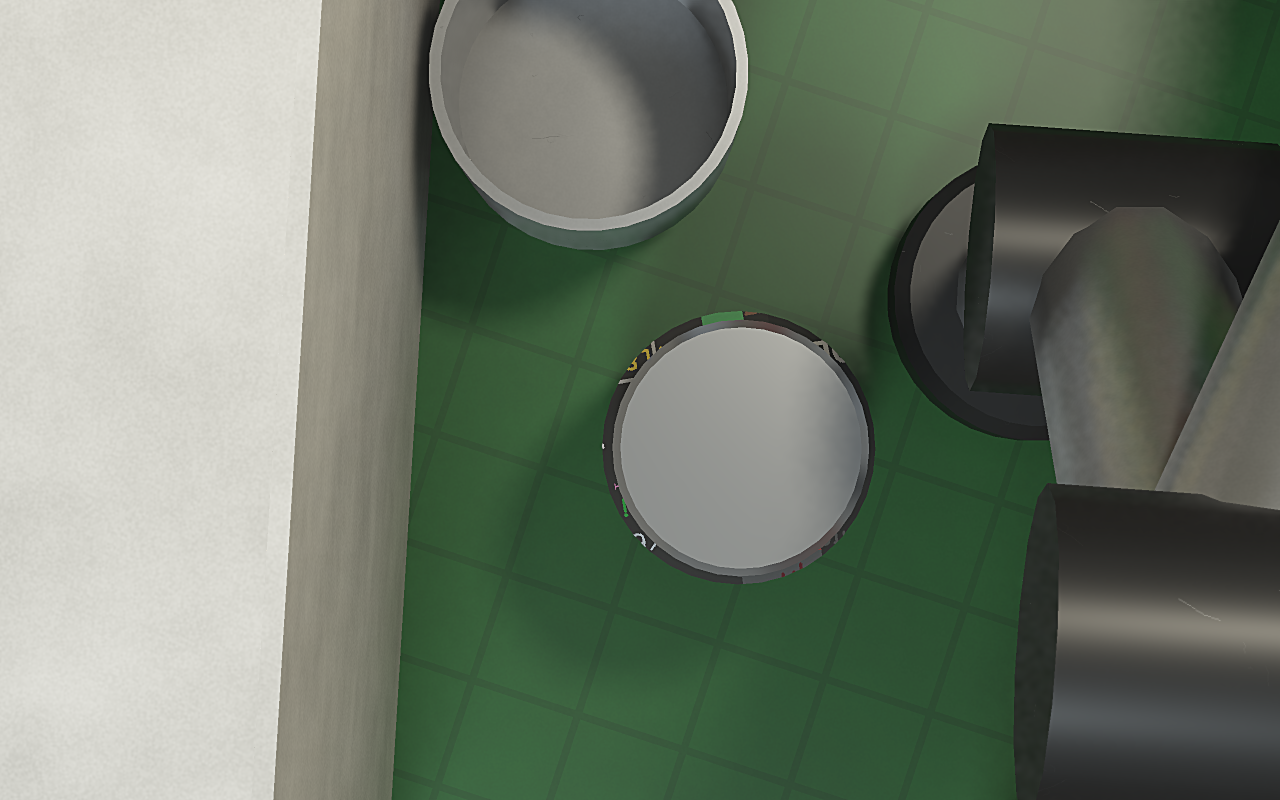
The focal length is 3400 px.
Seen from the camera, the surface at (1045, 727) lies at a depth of 58.5 cm.
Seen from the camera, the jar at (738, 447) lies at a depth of 85.1 cm.
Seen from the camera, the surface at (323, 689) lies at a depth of 72.0 cm.
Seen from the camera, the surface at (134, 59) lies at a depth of 63.0 cm.
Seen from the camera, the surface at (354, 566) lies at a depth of 78.1 cm.
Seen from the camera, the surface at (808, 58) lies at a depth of 95.8 cm.
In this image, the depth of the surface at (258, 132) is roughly 63.0 cm.
